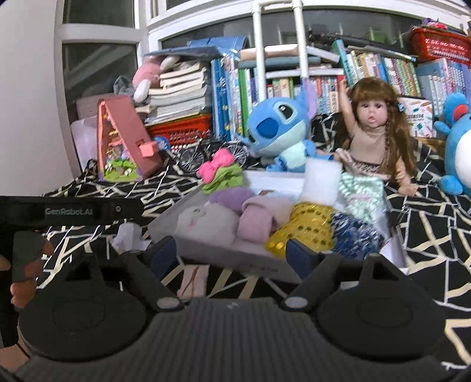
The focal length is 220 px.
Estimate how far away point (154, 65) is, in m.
0.593
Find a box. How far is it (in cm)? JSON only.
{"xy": [246, 257], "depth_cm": 21.3}
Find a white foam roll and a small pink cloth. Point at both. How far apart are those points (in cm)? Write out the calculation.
White foam roll: at (321, 174), depth: about 25.7 cm
Small pink cloth: at (264, 214), depth: about 25.9 cm
Difference in the image plane: about 8.7 cm
Depth difference = 25.9 - 25.7 = 0.2 cm
Total distance = sqrt(difference in the image plane^2 + depth difference^2) = sqrt(8.7^2 + 0.2^2) = 8.7 cm
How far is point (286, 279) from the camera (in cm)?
20.4
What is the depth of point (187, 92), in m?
0.557
